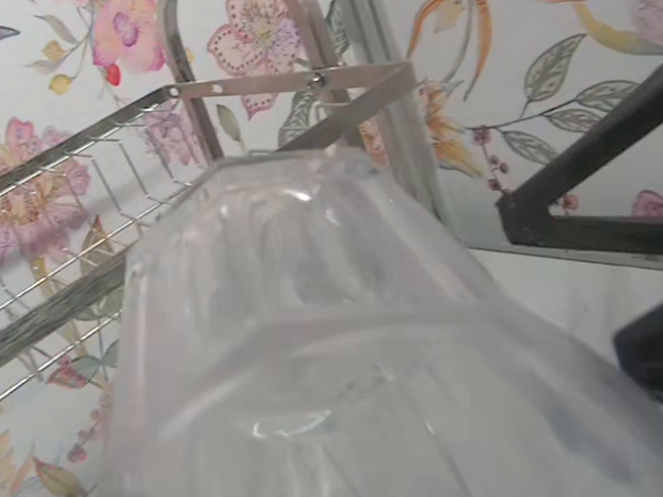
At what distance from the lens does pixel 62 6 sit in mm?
620

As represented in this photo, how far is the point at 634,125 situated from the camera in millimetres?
265

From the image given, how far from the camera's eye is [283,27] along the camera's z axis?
0.826 metres

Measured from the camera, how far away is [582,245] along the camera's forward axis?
277 mm

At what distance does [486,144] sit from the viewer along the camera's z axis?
907 mm

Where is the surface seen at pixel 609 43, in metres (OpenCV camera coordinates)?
(0.251, -0.190, 0.766)

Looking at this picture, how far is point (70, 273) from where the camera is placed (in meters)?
0.662

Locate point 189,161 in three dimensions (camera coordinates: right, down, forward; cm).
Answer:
(-15.9, -9.0, 75.6)

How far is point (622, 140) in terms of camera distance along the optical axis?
0.267 metres

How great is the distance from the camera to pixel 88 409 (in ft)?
2.248

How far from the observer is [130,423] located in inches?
5.00

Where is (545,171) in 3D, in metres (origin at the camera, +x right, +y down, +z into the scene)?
(0.068, -0.027, 0.271)
